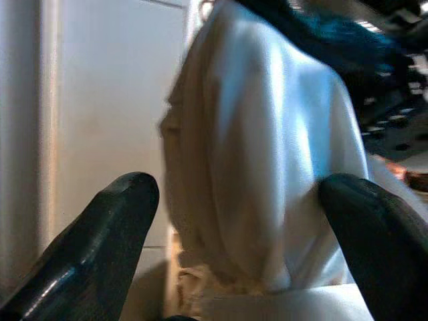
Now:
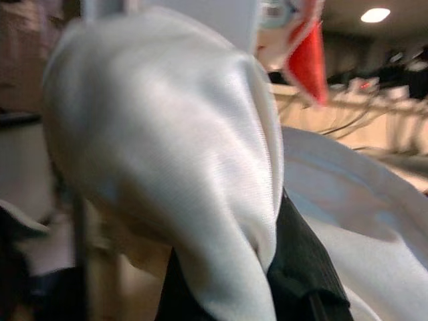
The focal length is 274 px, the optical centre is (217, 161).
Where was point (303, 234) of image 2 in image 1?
on the gripper
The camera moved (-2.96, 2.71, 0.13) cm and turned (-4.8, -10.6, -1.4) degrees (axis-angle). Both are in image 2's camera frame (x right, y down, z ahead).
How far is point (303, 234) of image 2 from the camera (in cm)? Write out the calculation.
In image 1: it moves with the camera, so can't triangulate
Depth ≈ 6.5 cm
